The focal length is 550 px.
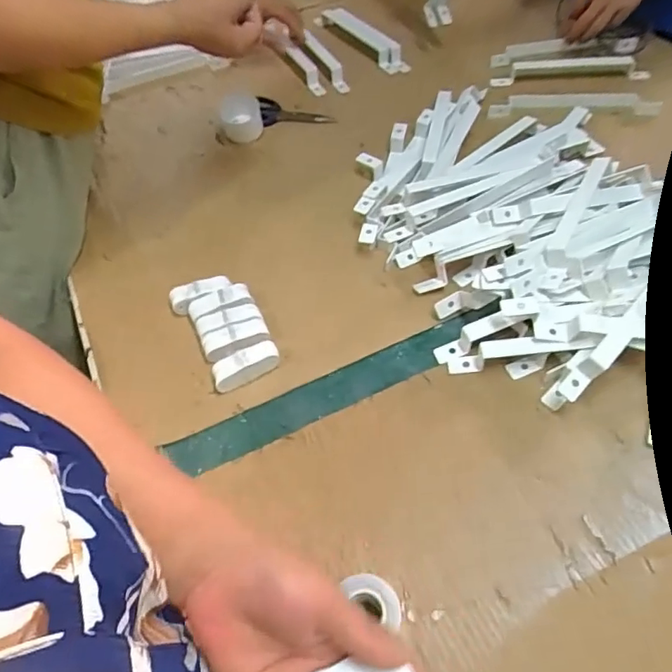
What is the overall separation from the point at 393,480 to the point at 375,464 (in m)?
0.024

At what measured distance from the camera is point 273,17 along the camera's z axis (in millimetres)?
1005

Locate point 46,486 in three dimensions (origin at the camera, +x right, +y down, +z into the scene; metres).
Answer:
(-0.106, 0.055, 0.200)

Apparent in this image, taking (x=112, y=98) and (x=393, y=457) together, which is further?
(x=112, y=98)

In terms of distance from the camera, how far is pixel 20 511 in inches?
7.31

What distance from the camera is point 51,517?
7.64 inches

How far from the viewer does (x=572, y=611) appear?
0.461 metres

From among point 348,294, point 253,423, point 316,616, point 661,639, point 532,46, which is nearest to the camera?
point 316,616

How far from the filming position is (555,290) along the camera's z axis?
0.608 m

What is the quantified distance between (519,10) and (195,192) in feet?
2.463

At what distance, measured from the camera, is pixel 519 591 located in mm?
475

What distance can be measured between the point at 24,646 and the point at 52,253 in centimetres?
61.7

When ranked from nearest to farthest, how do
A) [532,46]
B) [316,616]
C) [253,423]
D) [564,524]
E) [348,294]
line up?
1. [316,616]
2. [564,524]
3. [253,423]
4. [348,294]
5. [532,46]

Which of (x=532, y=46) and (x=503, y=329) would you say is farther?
(x=532, y=46)

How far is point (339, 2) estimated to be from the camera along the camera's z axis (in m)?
1.204

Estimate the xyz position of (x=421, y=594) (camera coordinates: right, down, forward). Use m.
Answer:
(0.075, 0.226, 0.478)

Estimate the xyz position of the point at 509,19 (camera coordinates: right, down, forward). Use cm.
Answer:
(34.1, -62.3, 107.4)

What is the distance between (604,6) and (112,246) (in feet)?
3.013

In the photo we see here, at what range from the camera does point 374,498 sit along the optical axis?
529mm

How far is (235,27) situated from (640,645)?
2.404 feet

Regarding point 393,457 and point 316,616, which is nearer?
point 316,616

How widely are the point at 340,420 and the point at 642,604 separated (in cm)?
31.3

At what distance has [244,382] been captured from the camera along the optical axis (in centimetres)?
61.6
